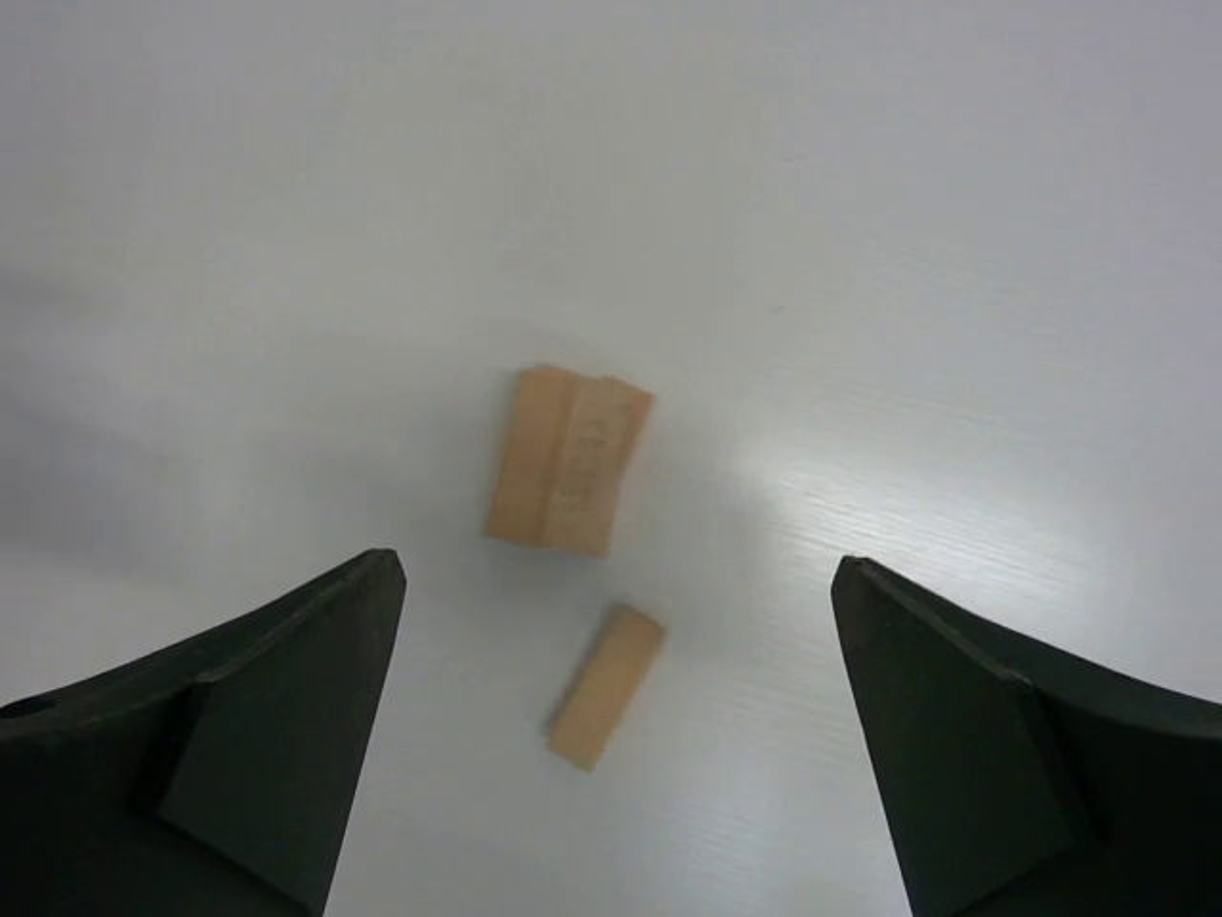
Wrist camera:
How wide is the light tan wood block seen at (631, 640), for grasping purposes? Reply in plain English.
That'd be about 26 mm.
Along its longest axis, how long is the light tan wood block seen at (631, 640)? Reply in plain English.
My estimate is 75 mm.
